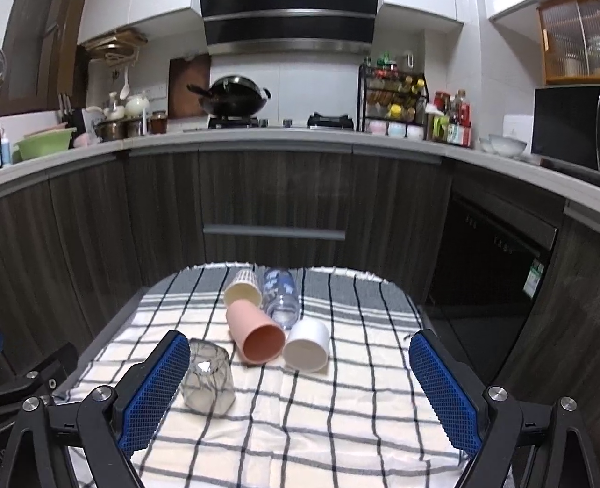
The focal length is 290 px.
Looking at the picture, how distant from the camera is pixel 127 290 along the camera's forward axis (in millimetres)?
1154

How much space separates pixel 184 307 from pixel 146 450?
32.3 cm

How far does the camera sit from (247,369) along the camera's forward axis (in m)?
0.404

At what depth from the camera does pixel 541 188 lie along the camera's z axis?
46.7 cm

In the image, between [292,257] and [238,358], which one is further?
[292,257]

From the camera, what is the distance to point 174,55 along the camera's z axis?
131.7 cm

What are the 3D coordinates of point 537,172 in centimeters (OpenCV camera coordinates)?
(51.8, -16.2, 45.6)

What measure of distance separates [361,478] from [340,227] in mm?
940

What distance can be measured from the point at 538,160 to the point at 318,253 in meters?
0.925

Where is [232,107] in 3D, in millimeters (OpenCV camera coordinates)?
(-303, -612, 1163)

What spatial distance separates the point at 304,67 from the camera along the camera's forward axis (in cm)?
135.5

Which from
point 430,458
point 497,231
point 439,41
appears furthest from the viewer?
point 439,41

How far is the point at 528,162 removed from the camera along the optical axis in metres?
0.742

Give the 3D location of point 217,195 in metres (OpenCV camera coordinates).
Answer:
(-0.322, -0.193, 1.090)

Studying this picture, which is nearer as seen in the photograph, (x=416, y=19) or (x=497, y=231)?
(x=497, y=231)

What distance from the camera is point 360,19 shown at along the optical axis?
109.3 centimetres

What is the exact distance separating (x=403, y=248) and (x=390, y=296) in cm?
57.2

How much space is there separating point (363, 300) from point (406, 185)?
0.619 meters

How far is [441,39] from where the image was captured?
111.8cm

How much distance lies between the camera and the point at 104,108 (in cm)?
130.1

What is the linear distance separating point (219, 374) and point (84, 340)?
0.924 m

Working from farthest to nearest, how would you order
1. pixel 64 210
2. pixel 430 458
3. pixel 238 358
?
pixel 64 210, pixel 238 358, pixel 430 458

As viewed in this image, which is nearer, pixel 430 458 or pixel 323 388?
pixel 430 458
